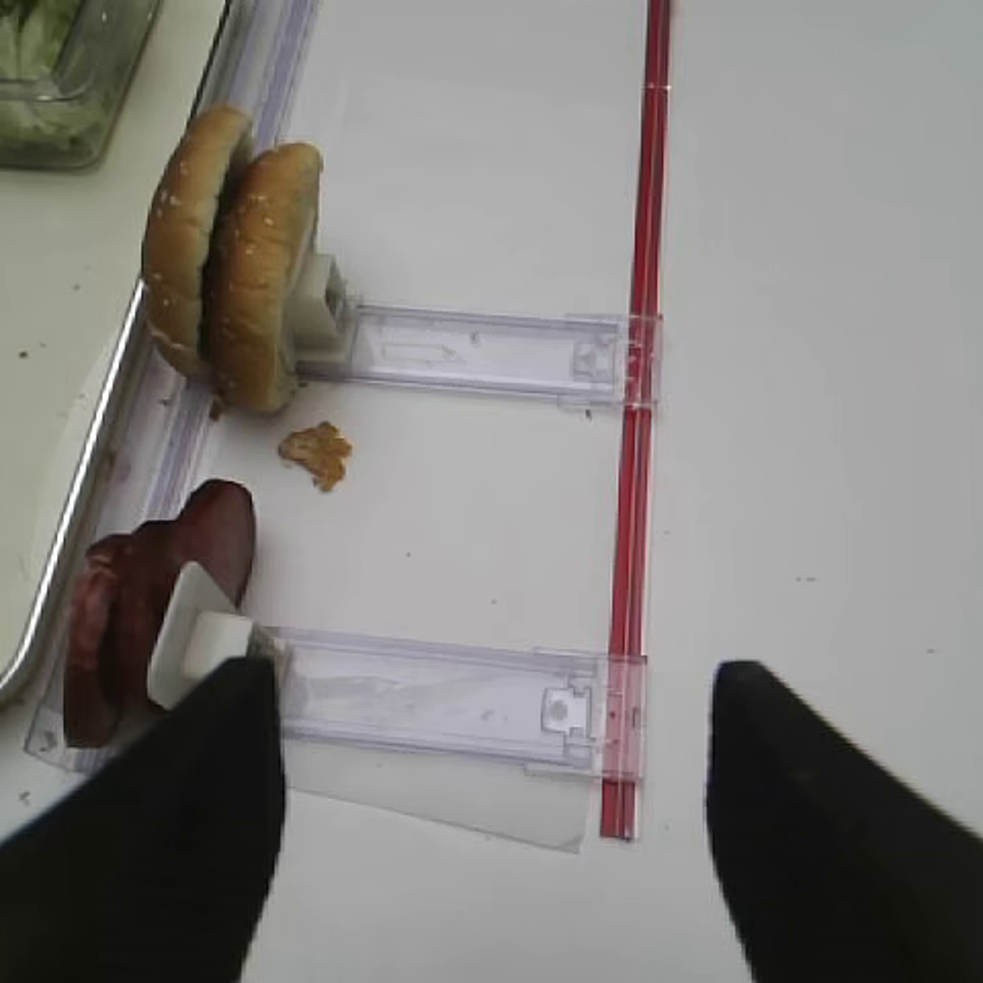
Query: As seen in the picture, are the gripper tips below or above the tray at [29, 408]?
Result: below
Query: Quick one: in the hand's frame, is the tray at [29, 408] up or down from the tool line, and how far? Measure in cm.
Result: down: 4.4 cm
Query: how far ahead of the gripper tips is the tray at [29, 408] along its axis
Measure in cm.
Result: 25.1 cm
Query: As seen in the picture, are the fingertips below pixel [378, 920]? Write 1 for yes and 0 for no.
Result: 0
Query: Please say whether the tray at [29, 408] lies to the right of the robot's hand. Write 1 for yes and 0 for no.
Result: 0
